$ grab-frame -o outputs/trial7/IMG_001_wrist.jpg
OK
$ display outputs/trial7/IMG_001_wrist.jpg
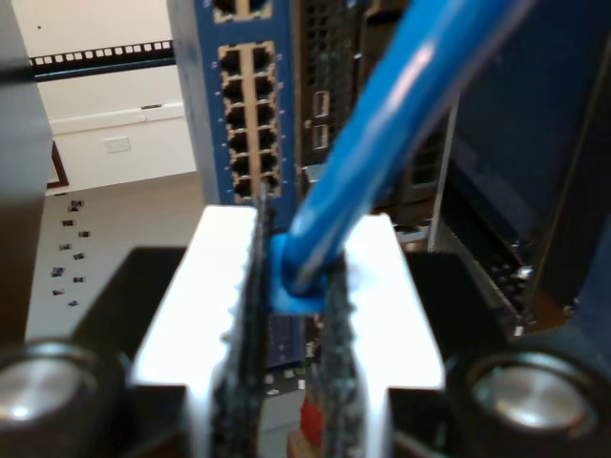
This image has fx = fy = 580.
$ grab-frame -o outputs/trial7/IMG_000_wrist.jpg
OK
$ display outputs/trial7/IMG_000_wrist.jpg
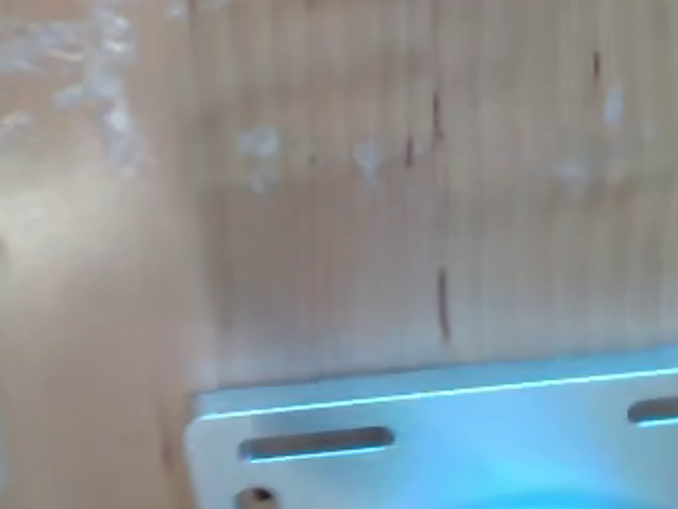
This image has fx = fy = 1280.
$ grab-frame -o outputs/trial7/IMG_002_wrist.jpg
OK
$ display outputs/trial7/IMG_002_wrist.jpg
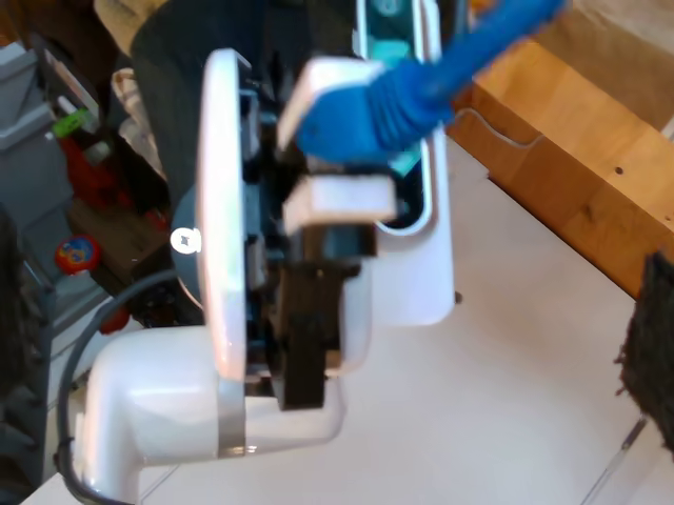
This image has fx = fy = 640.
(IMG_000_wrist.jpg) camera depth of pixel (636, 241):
23.3 centimeters
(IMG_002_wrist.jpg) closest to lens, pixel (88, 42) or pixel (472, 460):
pixel (472, 460)
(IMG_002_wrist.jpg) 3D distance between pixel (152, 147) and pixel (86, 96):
125.8 centimeters
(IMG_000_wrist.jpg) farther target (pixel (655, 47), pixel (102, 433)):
pixel (102, 433)
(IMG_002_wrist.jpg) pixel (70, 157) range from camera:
341.3 centimeters
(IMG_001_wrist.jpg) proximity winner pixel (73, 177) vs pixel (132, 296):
pixel (132, 296)
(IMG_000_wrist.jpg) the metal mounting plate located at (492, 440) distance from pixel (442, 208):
5.0 centimeters
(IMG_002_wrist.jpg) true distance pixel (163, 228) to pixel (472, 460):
285.9 centimeters
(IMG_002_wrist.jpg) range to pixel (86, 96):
270.3 centimeters
